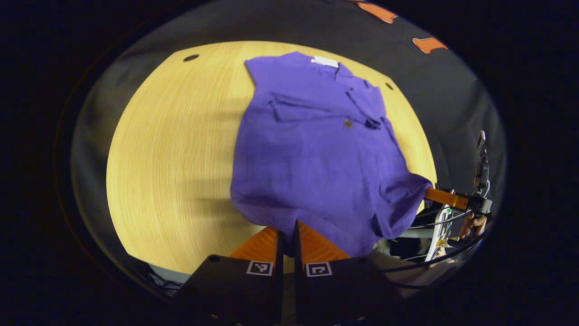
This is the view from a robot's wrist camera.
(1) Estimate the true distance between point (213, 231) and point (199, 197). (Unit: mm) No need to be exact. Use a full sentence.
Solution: A string stretched from point (213, 231) to point (199, 197) would measure 64 mm.
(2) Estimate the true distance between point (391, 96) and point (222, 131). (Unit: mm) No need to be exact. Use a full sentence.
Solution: A string stretched from point (391, 96) to point (222, 131) would measure 670 mm.
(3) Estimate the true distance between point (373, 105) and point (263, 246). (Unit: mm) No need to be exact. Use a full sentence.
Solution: A string stretched from point (373, 105) to point (263, 246) would measure 454 mm.
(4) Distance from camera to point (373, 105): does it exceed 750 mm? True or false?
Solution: False
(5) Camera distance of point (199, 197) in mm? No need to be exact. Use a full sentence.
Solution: By my estimate, point (199, 197) is 188 mm from the camera.
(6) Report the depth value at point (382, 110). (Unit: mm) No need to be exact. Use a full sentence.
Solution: From the lens, point (382, 110) is about 342 mm away.
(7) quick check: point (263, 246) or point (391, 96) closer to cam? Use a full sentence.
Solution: Weighing point (263, 246) against point (391, 96) for camera distance, the nearer is point (263, 246).
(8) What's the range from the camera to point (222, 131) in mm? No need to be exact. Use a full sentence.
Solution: In this image, the depth of point (222, 131) is roughly 227 mm.
